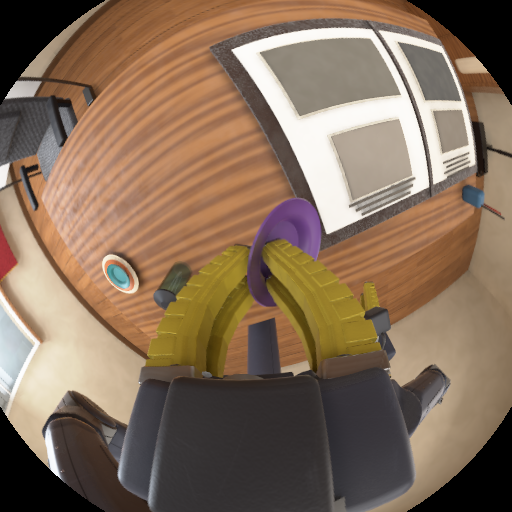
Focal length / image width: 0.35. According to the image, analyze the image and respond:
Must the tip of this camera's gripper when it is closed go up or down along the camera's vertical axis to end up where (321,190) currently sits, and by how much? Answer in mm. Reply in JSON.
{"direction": "up", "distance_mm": 159}

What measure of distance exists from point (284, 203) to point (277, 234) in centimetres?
3.3

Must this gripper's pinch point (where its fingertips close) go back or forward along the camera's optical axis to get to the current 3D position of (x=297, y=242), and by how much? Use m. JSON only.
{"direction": "forward", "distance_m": 0.031}

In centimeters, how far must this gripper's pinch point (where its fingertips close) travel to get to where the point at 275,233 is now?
3.1

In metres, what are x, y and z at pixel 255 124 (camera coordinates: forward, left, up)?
(0.318, 0.001, 0.287)

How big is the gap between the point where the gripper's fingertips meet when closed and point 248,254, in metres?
0.025

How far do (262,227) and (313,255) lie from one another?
9.1 centimetres

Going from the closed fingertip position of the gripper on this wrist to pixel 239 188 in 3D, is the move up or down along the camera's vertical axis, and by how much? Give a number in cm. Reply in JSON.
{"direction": "up", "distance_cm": 16.7}

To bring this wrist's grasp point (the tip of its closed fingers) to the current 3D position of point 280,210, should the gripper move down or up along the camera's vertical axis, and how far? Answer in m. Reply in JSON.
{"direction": "up", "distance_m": 0.042}

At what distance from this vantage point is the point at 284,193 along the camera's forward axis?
40.4cm

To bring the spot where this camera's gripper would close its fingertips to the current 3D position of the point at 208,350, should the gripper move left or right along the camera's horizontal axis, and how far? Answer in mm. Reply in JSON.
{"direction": "left", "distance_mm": 32}

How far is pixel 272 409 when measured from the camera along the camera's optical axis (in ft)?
0.075

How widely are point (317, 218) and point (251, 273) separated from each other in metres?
0.089

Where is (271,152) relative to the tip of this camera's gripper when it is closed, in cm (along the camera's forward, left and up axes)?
(20.6, -3.1, 24.0)

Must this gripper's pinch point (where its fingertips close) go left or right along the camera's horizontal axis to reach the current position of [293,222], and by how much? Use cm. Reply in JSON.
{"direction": "right", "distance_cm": 3.1}

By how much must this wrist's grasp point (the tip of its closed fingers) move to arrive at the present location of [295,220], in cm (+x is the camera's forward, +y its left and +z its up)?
(0.9, -3.2, 4.1)

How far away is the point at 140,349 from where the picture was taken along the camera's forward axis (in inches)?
89.65

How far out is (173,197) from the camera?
400 millimetres

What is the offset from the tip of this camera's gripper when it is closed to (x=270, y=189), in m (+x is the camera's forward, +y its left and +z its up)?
(0.252, -0.030, 0.165)

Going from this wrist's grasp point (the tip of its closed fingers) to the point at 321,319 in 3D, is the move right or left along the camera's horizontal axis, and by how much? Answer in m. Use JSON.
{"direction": "right", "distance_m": 0.024}
